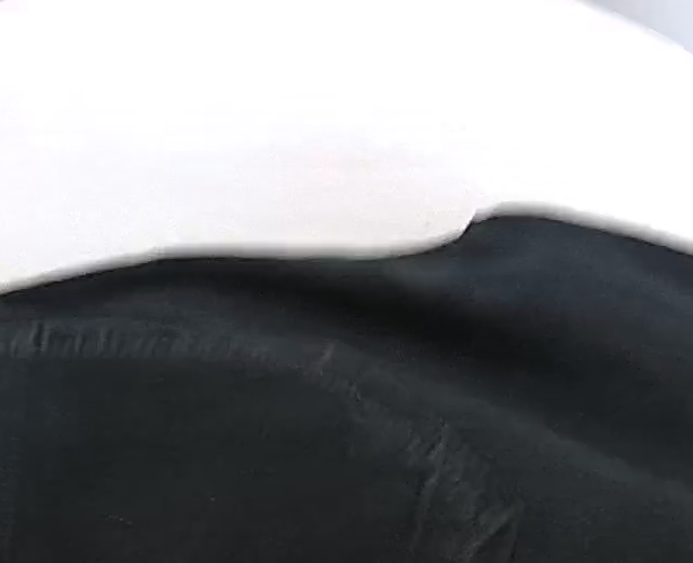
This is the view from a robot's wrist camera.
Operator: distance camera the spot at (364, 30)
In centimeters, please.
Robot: 52.7 centimeters
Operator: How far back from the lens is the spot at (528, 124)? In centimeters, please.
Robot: 37.1 centimeters
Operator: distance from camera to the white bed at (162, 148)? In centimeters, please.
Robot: 30.1 centimeters
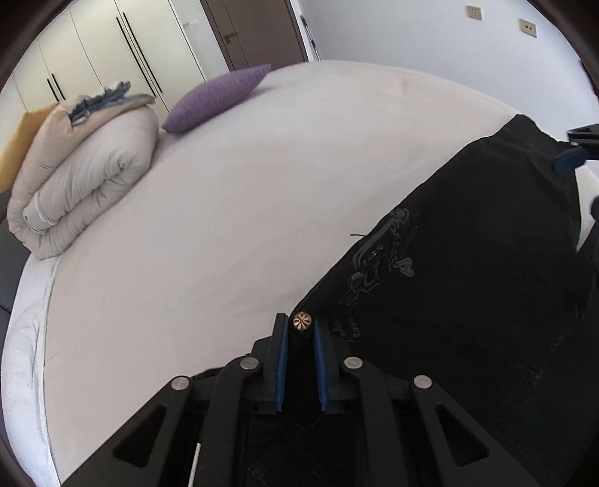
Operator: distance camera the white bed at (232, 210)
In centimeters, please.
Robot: 27.6 centimeters
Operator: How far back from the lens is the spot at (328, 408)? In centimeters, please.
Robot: 6.4 centimeters
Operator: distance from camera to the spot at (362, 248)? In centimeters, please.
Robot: 12.3 centimeters
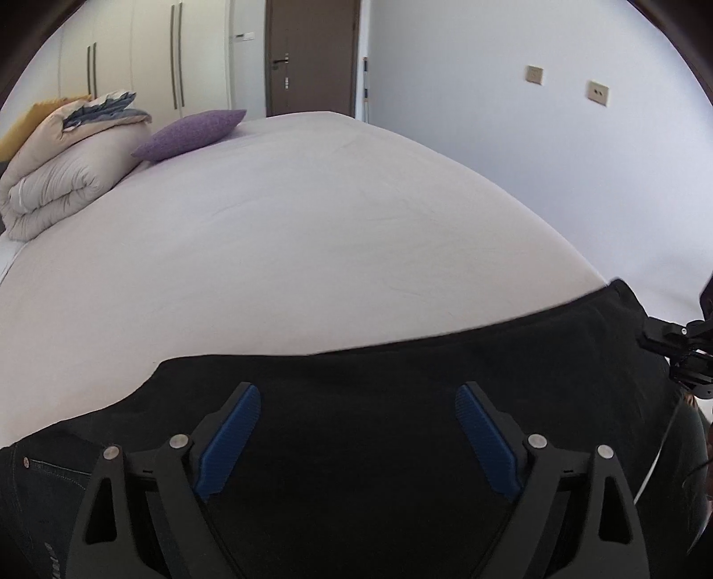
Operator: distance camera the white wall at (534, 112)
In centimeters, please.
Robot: 71.8 centimeters
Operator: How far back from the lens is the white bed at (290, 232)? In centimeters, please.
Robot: 26.6 centimeters
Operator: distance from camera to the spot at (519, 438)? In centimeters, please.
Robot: 6.7 centimeters
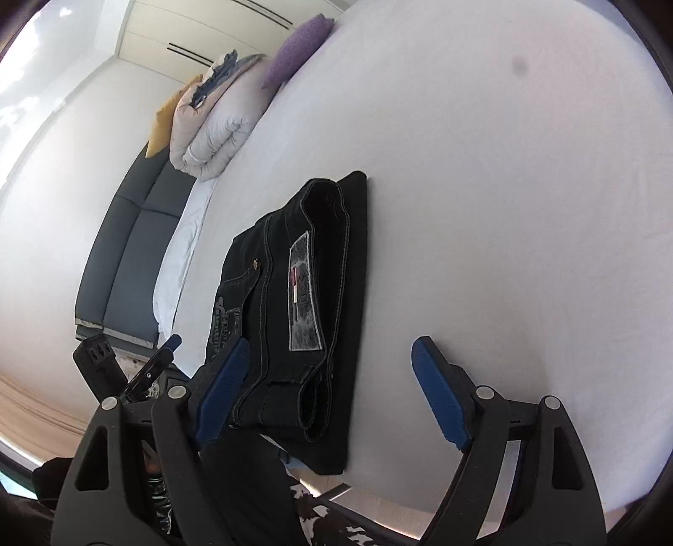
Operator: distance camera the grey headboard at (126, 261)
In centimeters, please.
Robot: 114.4 centimeters
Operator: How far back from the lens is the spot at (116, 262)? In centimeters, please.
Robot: 110.8 centimeters
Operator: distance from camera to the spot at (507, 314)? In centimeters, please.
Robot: 9.9 centimeters
